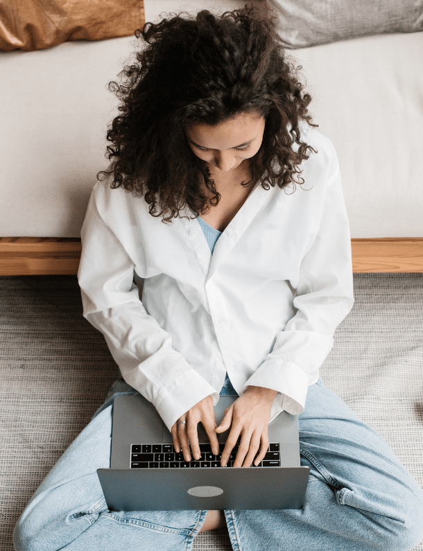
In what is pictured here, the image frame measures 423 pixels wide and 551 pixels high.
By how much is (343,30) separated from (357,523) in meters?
1.21

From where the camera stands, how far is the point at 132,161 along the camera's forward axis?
0.95 metres

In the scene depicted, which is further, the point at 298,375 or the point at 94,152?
the point at 94,152

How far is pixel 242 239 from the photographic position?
3.44ft

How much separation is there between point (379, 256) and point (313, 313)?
0.33 m

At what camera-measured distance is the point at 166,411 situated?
3.49 feet

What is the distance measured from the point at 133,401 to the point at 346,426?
46 cm

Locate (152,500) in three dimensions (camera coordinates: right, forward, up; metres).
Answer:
(-0.12, 1.06, -0.44)

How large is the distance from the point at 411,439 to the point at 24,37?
1450mm

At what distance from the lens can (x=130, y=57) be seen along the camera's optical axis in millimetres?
1249

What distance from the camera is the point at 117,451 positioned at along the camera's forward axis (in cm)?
109

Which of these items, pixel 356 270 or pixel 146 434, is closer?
pixel 146 434

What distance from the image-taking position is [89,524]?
3.50 ft

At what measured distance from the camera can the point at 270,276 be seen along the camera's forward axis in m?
1.12

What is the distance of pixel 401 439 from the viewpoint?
1.38m

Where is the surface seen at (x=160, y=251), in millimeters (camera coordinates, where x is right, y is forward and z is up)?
(-100, 1055, 48)

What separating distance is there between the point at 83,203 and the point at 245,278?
442 millimetres

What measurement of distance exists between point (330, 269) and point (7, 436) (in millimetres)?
951

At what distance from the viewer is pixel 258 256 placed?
1.07 meters

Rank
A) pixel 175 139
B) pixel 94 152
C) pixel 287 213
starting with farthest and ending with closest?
pixel 94 152 > pixel 287 213 > pixel 175 139

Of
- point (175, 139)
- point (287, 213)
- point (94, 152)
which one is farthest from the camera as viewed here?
point (94, 152)

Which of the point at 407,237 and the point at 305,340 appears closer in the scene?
the point at 305,340

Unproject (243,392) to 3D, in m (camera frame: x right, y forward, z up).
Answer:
(0.07, 1.13, -0.25)
